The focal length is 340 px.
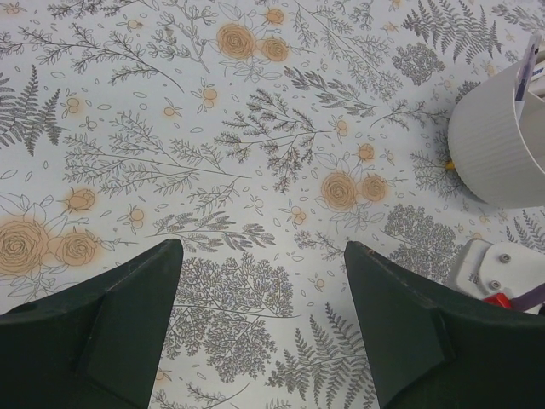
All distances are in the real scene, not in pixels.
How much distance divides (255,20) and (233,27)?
0.03 metres

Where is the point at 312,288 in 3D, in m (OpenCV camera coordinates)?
(0.043, 0.075, 0.311)

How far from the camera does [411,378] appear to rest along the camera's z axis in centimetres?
8.4

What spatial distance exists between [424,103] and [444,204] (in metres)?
0.12

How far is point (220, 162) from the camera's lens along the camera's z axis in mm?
307

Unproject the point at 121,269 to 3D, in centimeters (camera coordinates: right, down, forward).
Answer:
(-4.6, 2.0, 10.6)

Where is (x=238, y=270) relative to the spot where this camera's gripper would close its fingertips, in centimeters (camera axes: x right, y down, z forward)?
(-2.2, 3.7, 14.6)

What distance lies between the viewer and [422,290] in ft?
0.29

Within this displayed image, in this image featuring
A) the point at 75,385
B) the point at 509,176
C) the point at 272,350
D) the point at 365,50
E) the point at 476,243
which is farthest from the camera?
the point at 365,50

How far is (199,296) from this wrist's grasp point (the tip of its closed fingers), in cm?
15.5

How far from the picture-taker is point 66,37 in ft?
0.94

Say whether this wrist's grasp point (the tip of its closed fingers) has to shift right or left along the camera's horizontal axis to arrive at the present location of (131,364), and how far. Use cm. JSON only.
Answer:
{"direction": "left", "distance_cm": 3.8}

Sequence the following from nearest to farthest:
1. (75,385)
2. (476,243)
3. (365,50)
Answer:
(75,385) < (476,243) < (365,50)

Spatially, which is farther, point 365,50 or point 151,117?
point 365,50

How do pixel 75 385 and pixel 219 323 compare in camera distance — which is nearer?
pixel 75 385

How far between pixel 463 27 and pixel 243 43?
0.30m

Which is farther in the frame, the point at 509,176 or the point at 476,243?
the point at 509,176

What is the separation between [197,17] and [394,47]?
0.747ft

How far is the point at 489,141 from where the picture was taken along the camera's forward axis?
31.5 cm

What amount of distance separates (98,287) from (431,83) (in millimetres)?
427

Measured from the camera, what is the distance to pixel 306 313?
12.03 inches

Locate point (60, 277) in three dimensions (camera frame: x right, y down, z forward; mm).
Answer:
(-159, 54, 256)

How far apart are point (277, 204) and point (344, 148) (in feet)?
0.32

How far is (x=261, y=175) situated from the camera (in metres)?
0.32

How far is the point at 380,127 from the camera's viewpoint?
0.36 metres

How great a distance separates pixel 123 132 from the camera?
0.944ft

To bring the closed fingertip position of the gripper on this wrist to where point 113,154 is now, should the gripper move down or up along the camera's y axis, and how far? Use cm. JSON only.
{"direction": "up", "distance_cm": 6.3}
